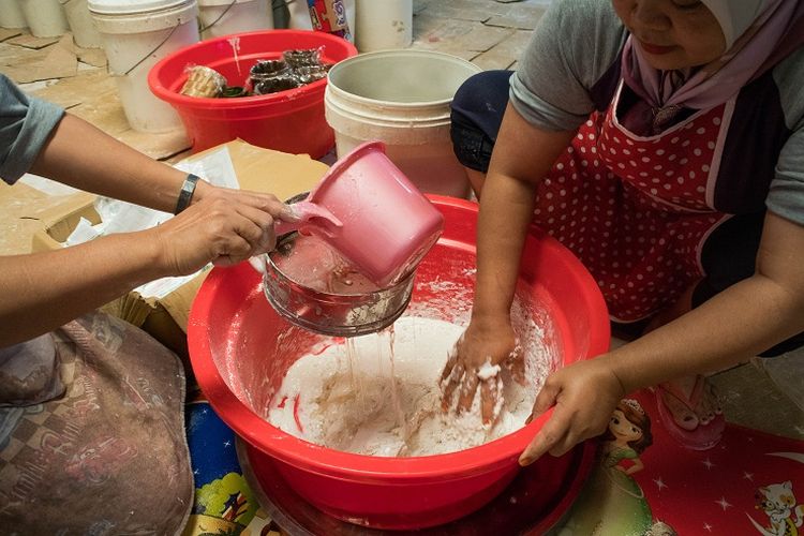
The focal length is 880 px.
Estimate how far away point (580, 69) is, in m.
1.110
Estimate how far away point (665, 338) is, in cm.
101.9
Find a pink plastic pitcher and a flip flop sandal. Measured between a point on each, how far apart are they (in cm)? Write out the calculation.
Pink plastic pitcher: at (371, 214), depth ~ 103.7 cm
Flip flop sandal: at (699, 431), depth ~ 128.1 cm
Offset across the image ~ 55.9 cm
Depth offset = 128.1 - 103.7 = 24.4 cm
Total distance = sqrt(offset across the image**2 + depth offset**2) = sqrt(55.9**2 + 24.4**2) = 61.0 cm
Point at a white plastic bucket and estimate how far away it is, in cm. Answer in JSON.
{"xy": [401, 112], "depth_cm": 152.4}
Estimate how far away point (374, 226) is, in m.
1.037
